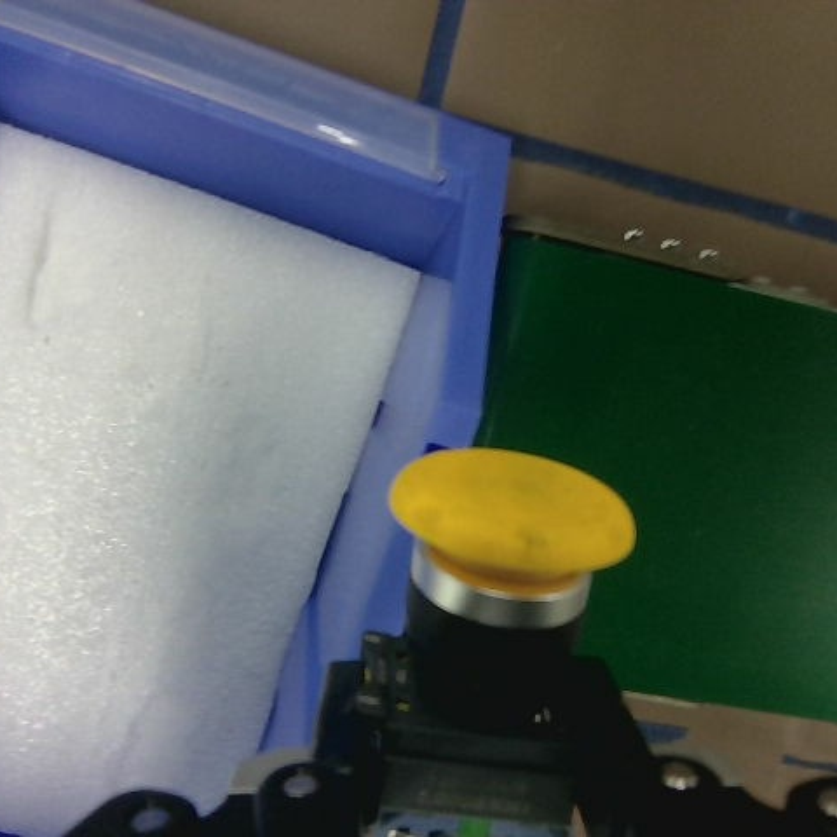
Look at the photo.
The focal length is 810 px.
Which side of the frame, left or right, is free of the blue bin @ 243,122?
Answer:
Right
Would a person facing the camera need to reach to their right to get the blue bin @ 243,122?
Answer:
Yes
